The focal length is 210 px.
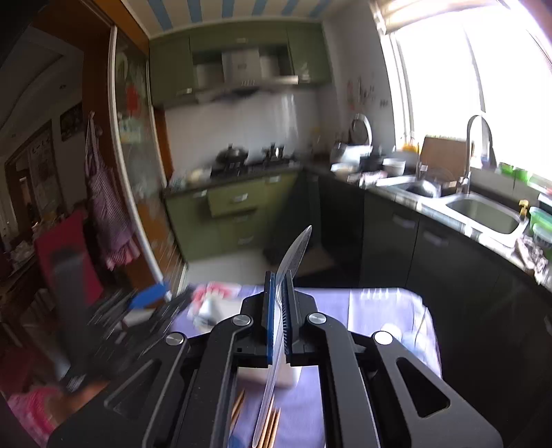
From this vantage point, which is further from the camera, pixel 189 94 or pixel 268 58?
pixel 268 58

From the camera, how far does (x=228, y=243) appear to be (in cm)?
198.5

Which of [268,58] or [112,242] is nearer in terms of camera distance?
[112,242]

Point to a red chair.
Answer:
[60,234]

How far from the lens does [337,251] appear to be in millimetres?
1619

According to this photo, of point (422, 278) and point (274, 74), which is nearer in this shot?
point (422, 278)

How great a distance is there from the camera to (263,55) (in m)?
1.752

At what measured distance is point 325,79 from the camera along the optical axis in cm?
172.3

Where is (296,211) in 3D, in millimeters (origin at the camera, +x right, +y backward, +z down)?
(205, -1986, -148)

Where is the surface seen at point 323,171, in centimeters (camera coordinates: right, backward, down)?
(36.6, -152.1, -41.6)

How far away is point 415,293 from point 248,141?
82.06 inches

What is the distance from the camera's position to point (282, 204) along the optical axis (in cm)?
192.6

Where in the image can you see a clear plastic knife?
(293,255)

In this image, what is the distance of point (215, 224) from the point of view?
73.65 inches

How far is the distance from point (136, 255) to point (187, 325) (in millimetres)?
1101

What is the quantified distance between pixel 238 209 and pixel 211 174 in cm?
55.3

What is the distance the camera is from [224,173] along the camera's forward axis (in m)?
1.989

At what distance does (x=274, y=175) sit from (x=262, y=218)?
41.4 cm

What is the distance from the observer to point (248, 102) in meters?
2.015
